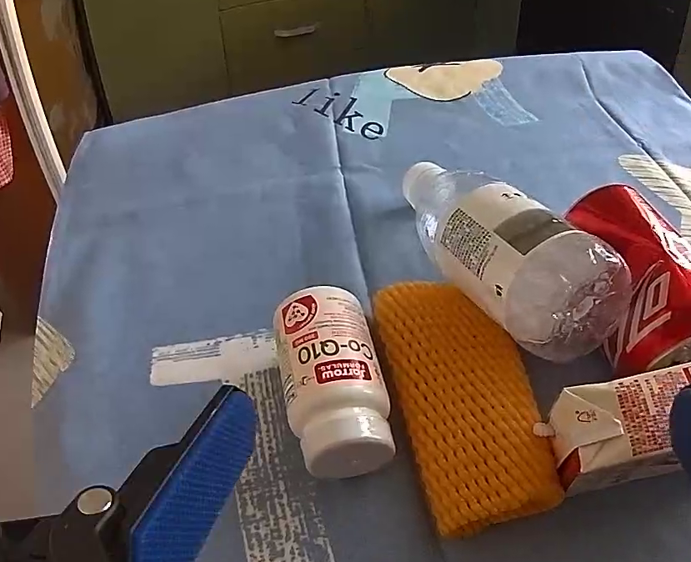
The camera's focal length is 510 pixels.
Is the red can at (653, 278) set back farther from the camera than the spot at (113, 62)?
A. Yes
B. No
B
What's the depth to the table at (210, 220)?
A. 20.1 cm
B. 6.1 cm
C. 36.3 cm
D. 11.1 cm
C
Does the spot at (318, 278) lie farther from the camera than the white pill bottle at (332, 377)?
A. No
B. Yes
B
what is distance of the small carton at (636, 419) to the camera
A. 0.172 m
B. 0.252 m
A
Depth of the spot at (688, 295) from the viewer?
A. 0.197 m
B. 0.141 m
A
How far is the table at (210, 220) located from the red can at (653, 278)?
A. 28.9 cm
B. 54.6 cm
A
